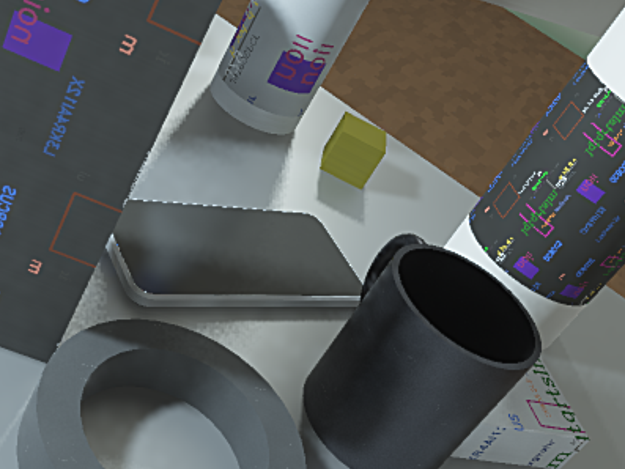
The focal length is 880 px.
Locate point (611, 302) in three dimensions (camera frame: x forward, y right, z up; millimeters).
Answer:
(650, 213, -49)

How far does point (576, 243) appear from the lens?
494 mm

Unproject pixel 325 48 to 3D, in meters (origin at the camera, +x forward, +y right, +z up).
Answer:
(0.566, 0.008, 0.120)

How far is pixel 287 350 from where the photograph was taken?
431 mm

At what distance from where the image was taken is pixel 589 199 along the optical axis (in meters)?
0.48

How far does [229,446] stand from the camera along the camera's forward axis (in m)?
0.36

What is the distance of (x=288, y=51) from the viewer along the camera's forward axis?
1.839 feet

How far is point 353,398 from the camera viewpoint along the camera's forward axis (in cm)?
38.0

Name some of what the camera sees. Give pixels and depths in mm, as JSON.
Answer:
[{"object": "mug", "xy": [413, 373], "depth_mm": 360}, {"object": "phone", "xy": [229, 257], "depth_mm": 451}]

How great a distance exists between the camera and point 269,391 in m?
0.37

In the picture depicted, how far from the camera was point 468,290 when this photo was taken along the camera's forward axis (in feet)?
1.36
